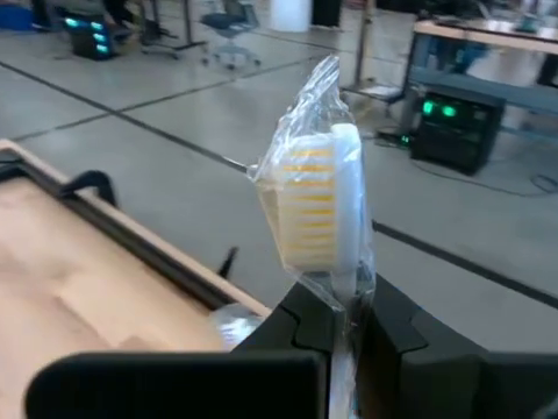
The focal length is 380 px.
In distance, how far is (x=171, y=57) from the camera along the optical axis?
15.218 feet

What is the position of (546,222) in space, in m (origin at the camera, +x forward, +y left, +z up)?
(2.039, -1.526, -0.076)

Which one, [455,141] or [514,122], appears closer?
[455,141]

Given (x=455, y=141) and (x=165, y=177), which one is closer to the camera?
(x=165, y=177)

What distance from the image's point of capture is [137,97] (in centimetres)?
345.9

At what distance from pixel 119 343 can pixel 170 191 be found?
1869mm

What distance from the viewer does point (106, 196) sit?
62.9cm

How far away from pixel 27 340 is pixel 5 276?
0.383ft

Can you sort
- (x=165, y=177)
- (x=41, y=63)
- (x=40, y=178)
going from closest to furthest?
(x=40, y=178) → (x=165, y=177) → (x=41, y=63)

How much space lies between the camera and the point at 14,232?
543 mm

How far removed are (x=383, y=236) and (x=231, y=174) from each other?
1025 mm

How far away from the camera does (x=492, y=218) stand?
2.07 metres

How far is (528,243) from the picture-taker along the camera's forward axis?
6.183 feet

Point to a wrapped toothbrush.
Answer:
(320, 199)

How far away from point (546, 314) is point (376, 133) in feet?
6.09

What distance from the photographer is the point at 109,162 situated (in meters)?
2.46

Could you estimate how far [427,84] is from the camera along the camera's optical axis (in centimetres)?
257.1

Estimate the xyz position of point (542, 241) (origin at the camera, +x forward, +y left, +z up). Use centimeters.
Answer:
(189.6, -139.3, -16.9)
